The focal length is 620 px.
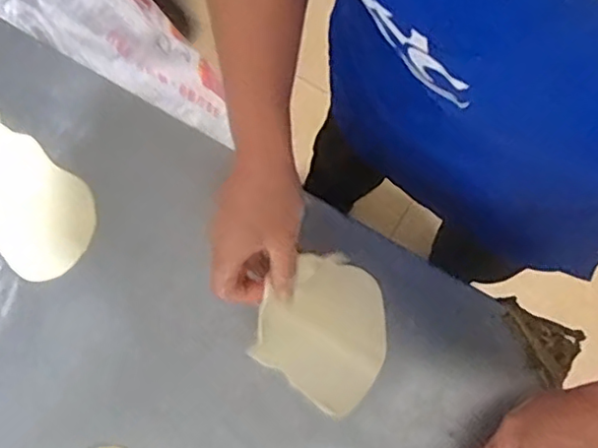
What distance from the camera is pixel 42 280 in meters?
0.582

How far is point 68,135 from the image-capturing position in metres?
0.632

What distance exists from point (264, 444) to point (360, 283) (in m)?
0.165

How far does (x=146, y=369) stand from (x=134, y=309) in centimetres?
5.6

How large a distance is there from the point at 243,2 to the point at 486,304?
350 mm

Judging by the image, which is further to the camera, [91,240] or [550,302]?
[550,302]

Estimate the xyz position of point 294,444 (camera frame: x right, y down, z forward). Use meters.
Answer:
(-0.004, 0.191, 0.532)

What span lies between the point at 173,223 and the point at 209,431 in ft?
0.638

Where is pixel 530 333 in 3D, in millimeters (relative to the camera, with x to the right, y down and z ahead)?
(212, 100, 562)

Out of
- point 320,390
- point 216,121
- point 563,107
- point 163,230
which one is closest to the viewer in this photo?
point 563,107

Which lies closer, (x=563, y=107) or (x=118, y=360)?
(x=563, y=107)

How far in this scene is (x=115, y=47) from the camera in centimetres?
98.7

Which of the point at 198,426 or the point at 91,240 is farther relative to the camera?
the point at 91,240

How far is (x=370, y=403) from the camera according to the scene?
0.547 m

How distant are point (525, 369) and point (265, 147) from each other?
31.4 centimetres

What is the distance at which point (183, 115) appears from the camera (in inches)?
45.42

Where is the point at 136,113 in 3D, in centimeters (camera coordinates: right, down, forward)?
(-16.4, -11.1, 62.0)

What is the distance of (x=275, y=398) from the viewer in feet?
1.794

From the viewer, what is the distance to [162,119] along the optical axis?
0.615 meters

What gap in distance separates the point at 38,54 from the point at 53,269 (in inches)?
9.92

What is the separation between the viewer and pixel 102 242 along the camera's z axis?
595 millimetres

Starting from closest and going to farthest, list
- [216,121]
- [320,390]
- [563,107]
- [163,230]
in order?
[563,107] → [320,390] → [163,230] → [216,121]

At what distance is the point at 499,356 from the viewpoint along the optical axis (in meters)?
0.558
